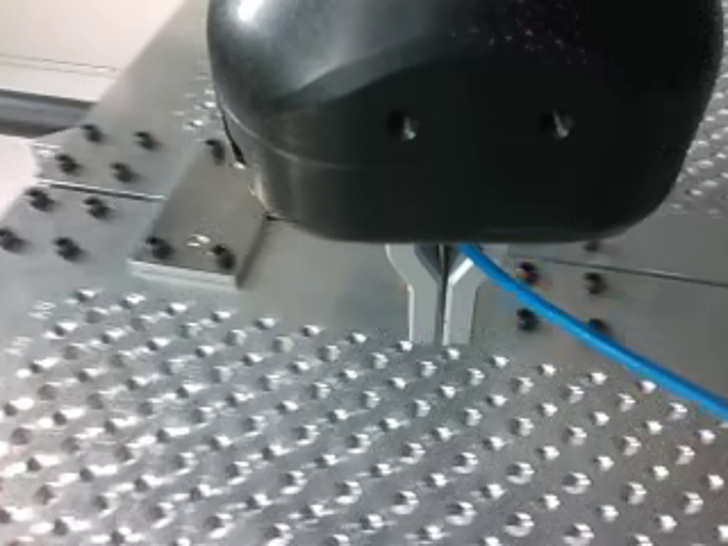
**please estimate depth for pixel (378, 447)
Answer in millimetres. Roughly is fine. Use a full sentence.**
The camera is separated from pixel (378, 447) by 255 mm.

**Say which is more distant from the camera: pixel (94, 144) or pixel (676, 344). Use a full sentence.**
Of pixel (94, 144) and pixel (676, 344), the one farther from the camera is pixel (94, 144).

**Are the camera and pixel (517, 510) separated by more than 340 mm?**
Nope.

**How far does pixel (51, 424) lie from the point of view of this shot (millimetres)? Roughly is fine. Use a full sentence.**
Pixel (51, 424) sits 260 mm from the camera.

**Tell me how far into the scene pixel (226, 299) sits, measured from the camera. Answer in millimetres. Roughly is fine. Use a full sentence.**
In this image, the depth of pixel (226, 299) is roughly 307 mm.

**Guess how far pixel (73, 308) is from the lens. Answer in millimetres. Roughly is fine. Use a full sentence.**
Relative to the camera, pixel (73, 308) sits at a depth of 301 mm.

